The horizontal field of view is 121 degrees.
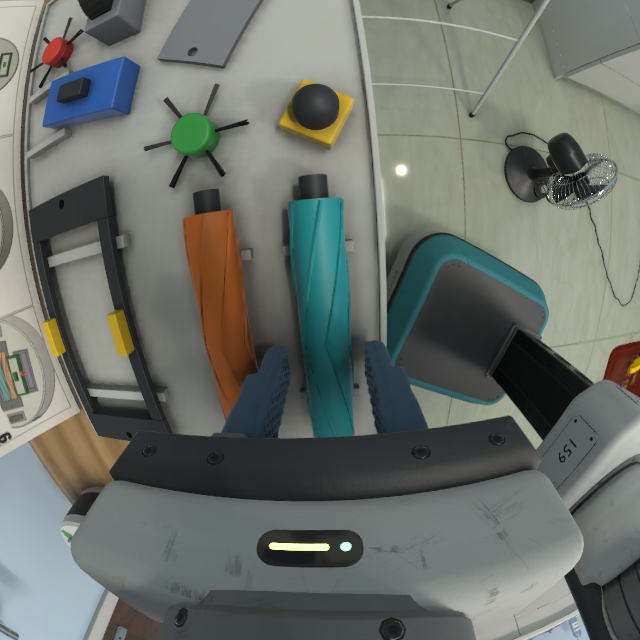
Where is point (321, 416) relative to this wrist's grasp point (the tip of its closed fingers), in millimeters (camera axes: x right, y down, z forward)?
(-3, 34, 6)

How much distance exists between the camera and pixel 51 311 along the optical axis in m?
0.164

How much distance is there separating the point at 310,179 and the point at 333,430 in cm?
13.6

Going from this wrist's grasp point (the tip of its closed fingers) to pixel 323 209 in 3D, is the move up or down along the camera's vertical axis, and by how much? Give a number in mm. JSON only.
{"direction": "up", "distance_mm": 71}

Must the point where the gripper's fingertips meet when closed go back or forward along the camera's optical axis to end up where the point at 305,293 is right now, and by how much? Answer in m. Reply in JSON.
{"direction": "back", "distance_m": 0.019}

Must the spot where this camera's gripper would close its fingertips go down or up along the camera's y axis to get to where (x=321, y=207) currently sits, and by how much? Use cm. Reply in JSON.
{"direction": "up", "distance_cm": 7.1}

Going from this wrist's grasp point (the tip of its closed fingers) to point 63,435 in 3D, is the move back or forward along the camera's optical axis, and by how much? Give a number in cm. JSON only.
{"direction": "forward", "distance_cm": 7.9}

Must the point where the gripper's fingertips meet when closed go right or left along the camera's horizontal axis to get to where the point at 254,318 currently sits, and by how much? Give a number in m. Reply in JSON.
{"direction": "left", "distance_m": 0.042}

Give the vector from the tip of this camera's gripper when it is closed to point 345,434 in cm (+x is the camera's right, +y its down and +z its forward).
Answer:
(1.2, 4.8, 1.2)

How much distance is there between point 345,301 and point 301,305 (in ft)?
0.072

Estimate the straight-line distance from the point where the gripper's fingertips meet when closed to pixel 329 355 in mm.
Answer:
11

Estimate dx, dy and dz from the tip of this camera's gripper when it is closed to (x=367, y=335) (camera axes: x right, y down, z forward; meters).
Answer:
(0.025, -0.012, 0.016)

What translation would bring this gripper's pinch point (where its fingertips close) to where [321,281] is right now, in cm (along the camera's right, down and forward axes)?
(-0.3, -3.9, -2.3)

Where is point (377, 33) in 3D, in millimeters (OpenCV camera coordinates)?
(192, -955, 674)

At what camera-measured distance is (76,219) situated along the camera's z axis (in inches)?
5.56

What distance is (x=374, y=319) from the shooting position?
17.5 centimetres

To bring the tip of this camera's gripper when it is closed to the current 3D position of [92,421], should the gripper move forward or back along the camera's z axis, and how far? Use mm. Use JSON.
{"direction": "forward", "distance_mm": 37}

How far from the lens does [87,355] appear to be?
0.193 m

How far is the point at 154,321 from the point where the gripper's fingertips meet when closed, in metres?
0.116

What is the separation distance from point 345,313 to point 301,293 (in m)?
0.024
